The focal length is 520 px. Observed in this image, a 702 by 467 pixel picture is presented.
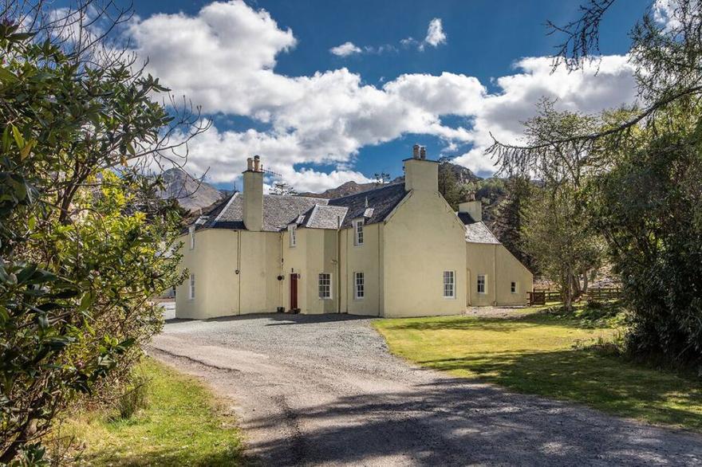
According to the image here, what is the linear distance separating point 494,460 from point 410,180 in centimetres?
2298

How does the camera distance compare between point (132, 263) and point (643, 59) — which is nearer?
point (132, 263)

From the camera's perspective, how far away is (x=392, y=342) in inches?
706

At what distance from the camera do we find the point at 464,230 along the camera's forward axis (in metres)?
30.3

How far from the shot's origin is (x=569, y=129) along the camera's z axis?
1669 cm

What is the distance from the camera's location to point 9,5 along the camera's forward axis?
14.6ft

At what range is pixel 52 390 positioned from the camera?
4340 millimetres

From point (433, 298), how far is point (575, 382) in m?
17.7

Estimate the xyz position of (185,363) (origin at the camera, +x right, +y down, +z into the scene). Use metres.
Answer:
(-4.38, 3.45, 13.84)

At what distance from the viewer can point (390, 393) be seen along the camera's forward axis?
10.2 metres

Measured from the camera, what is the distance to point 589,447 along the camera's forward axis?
267 inches

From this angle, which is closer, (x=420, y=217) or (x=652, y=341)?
(x=652, y=341)

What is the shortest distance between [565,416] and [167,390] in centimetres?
727

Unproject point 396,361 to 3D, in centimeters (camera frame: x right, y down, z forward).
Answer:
(123, 348, 1422)

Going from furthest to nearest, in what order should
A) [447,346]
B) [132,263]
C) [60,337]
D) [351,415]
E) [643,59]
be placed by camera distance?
[447,346], [643,59], [351,415], [132,263], [60,337]

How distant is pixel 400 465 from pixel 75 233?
4.43m

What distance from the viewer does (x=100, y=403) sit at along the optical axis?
26.1 feet

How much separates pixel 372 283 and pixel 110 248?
24396 mm

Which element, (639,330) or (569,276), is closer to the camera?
(639,330)

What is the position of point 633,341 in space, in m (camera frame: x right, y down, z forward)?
(7.43, 2.84, 13.73)

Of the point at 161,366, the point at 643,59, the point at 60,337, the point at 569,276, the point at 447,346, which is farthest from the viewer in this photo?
the point at 569,276

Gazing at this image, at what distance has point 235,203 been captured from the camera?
32.6 meters

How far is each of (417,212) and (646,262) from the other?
15635 mm
